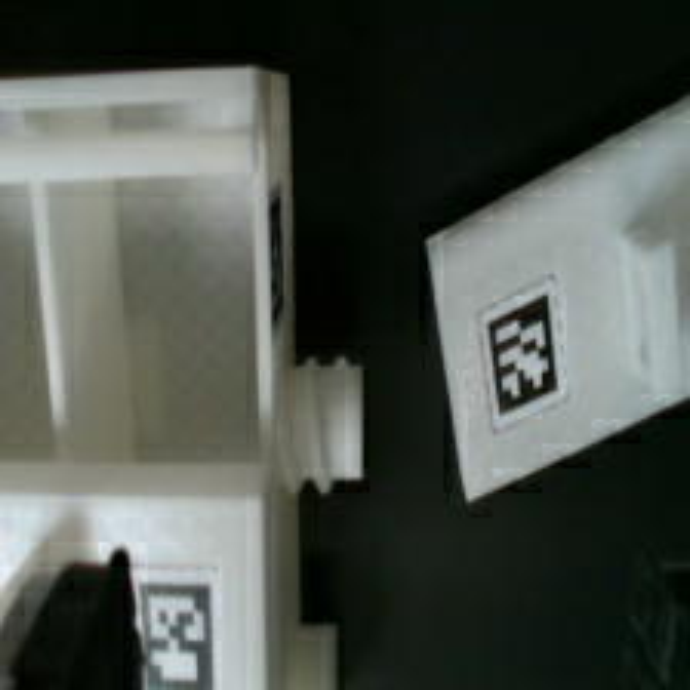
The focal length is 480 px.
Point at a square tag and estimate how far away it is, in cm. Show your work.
Pixel: (522, 337)
Edge pixels: (485, 356), (562, 352)
Apparent span = sqrt((562 - 485)**2 + (356 - 352)**2) = 77 px
Actual span ~ 2.6 cm
Distance from the camera = focal length * actual span / apparent span = 480 * 2.6 / 77 = 16.2 cm
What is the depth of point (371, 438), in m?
0.185
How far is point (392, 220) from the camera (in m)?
0.171
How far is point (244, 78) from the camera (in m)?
0.115
